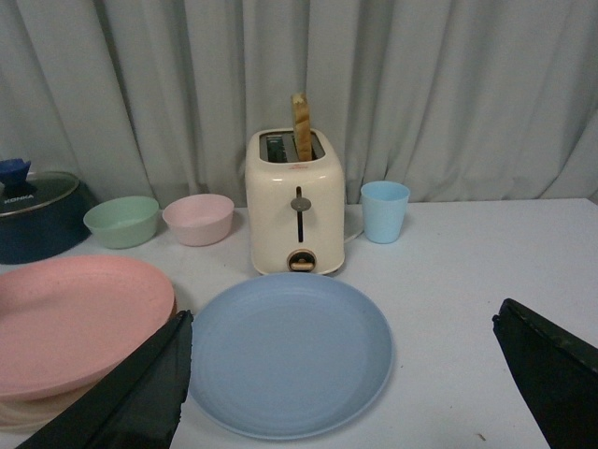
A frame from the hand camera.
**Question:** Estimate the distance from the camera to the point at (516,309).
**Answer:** approximately 90 mm

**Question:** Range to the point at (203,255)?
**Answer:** approximately 593 mm

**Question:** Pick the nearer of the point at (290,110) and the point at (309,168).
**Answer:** the point at (309,168)

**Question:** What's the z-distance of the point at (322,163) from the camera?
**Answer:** approximately 474 mm

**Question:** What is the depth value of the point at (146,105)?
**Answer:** approximately 609 mm

